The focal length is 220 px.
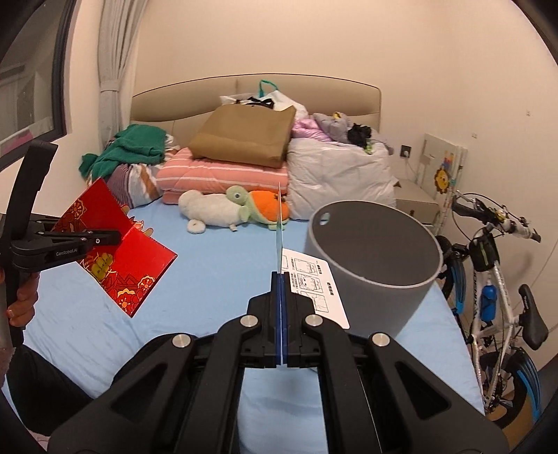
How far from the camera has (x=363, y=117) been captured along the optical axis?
1.11m

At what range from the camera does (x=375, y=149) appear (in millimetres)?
800

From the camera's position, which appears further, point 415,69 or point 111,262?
point 415,69

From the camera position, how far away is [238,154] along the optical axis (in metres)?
0.81

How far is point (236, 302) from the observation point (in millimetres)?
509

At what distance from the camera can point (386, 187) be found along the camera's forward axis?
817mm

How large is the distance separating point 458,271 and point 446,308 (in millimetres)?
351

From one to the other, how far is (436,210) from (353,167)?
0.86 m

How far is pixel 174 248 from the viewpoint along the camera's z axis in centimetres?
67.4

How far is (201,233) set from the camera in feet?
2.48

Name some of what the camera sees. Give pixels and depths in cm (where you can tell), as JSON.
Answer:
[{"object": "brown bag", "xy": [243, 139], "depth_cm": 81.6}, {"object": "grey cylindrical bin", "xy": [377, 265], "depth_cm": 43.1}, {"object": "bicycle", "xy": [495, 265]}]

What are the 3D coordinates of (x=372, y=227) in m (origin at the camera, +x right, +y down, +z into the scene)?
(0.186, 0.004, 0.398)

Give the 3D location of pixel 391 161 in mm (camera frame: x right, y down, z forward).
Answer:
(822, -462, 1368)

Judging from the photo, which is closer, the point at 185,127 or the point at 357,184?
the point at 357,184

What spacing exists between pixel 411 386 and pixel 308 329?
4.6cm

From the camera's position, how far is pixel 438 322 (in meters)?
0.43

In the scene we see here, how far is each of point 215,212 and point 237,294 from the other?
13.52 inches

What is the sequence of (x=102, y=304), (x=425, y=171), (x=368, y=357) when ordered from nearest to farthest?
1. (x=368, y=357)
2. (x=102, y=304)
3. (x=425, y=171)
